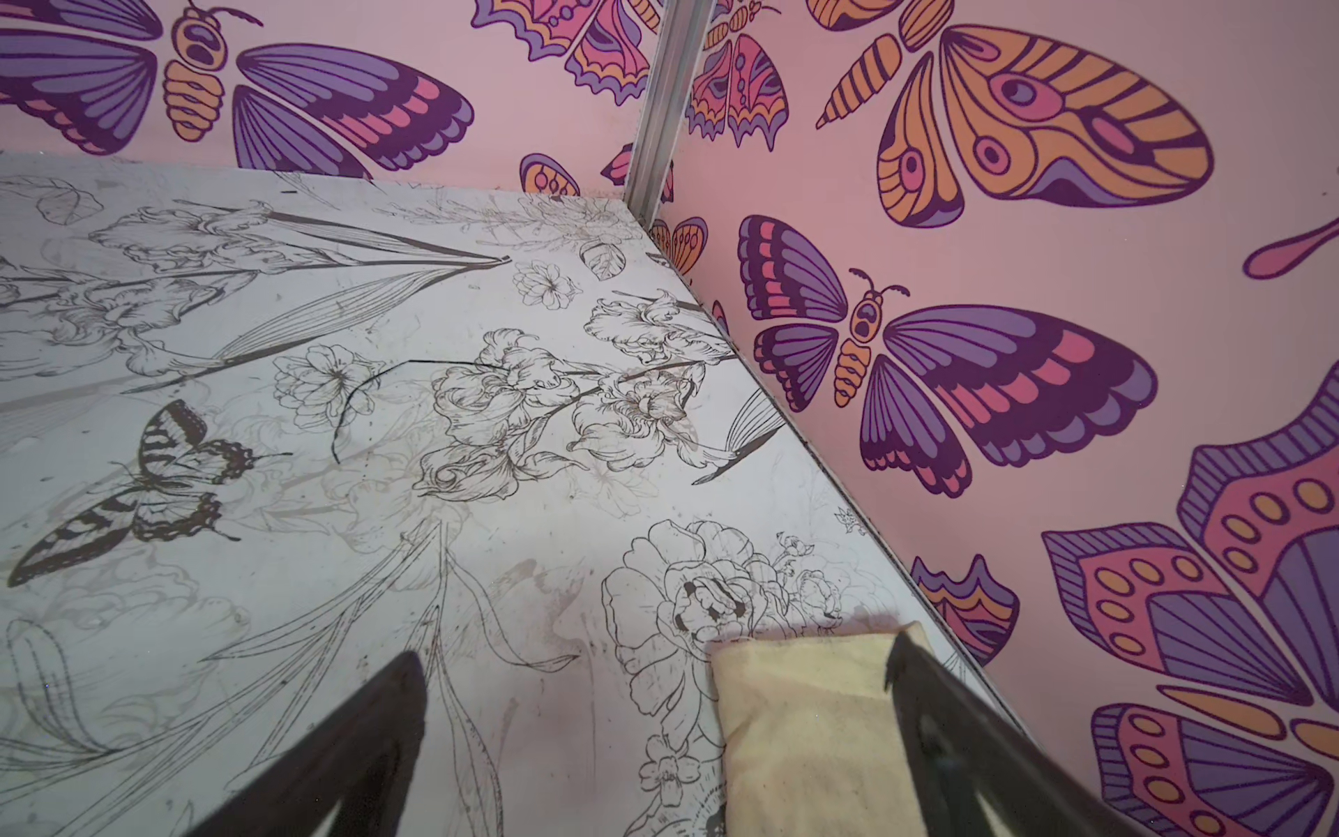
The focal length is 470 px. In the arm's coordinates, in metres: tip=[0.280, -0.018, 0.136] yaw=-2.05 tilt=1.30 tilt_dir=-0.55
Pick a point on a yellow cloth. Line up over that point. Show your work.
Yellow cloth: at (804, 717)
Going straight down, the gripper lands at: (576, 813)
Gap right in the picture: about 0.099 m
Gap up in the picture: about 0.036 m
Picture right, in the arm's axes = (cos(yaw), sin(yaw)) = (cos(-2.05), sin(-2.05)) = (-0.461, -0.887)
Picture up, in the arm's axes = (-sin(yaw), cos(yaw)) = (0.887, -0.461)
Move = gap right * picture right + gap up * picture up = 0.099 * (-0.461, -0.887) + 0.036 * (0.887, -0.461) = (-0.014, -0.104) m
Target = tip + move = (0.280, -0.018) + (-0.014, -0.104) = (0.266, -0.122) m
Distance to move = sqrt((-0.014)^2 + (-0.104)^2) = 0.105 m
Lined up before moving (within 0.02 m)? 0.105 >= 0.02, so no
